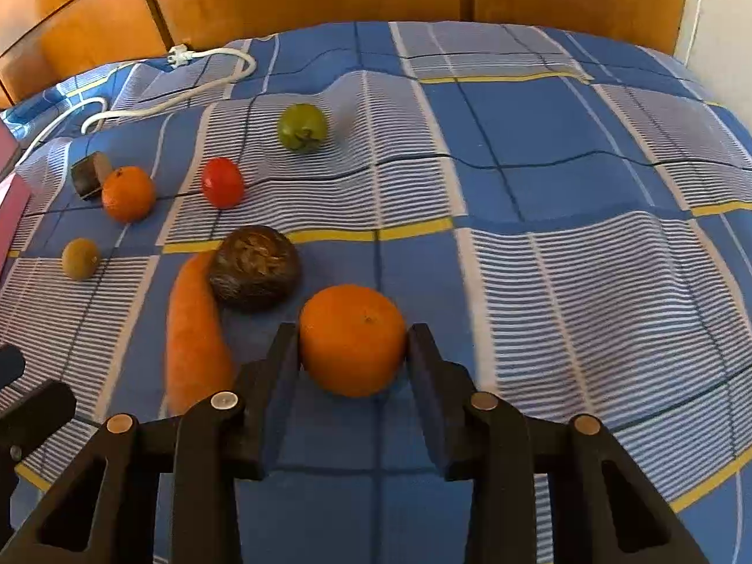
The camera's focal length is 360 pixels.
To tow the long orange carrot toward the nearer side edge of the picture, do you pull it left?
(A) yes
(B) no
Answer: A
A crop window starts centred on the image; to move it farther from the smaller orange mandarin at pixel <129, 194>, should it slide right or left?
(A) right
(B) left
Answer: A
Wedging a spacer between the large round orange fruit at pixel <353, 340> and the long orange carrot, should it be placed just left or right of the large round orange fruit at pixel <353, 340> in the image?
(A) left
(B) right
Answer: A
